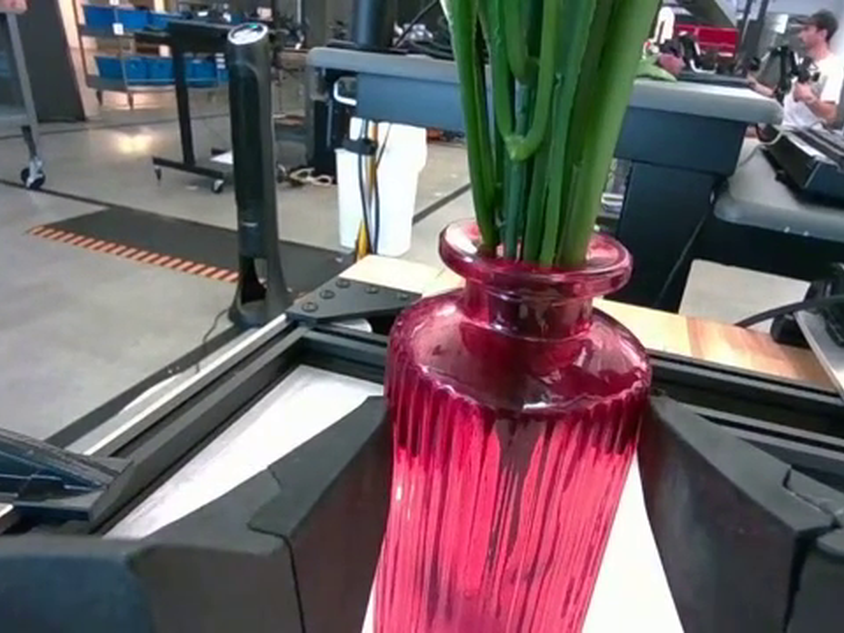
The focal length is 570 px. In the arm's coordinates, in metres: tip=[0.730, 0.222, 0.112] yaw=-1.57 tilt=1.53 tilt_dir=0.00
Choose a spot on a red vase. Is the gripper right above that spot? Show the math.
Red vase: at (516, 447)
Where the gripper would land: (511, 421)
Error right in the image ≈ 0.000 m
Error up in the image ≈ -0.013 m
Image right, in the arm's axes = (cos(yaw), sin(yaw)) = (cos(-1.57), sin(-1.57)) = (0.001, -1.000)
Image up, in the arm's axes = (-sin(yaw), cos(yaw)) = (1.000, 0.001)
Move = error right × image right + error up × image up = 0.000 × (0.001, -1.000) + (-0.013) × (1.000, 0.001) = (-0.013, 0.000) m
Goal = tip + move = (0.730, 0.222) + (-0.013, 0.000) = (0.717, 0.222) m
Distance to move = √((-0.013)² + 0.000²) = 0.013 m
Lined up (within 0.02 m)? 0.013 < 0.02, so yes
